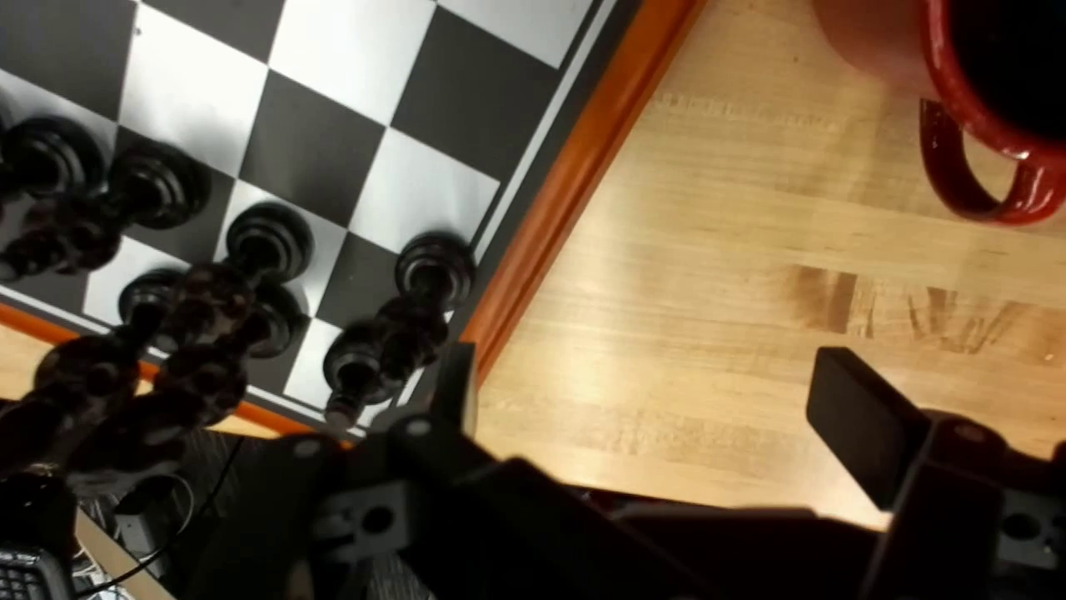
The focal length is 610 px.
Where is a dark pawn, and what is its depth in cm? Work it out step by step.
Position in the image: (412, 340)
Edge pixels: (329, 423), (465, 244)
Apparent size = sqrt((465 - 329)**2 + (423 - 244)**2) = 225 px
Real size ~ 7.5 cm
Distance from the camera = focal length * real size / apparent size = 610 * 7.5 / 225 = 20.3 cm
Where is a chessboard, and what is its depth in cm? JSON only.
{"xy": [379, 113], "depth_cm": 19.2}
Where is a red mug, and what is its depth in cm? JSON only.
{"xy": [938, 30], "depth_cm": 11.9}
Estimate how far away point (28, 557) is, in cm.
74.5
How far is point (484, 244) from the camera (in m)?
0.211
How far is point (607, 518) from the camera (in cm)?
8.6
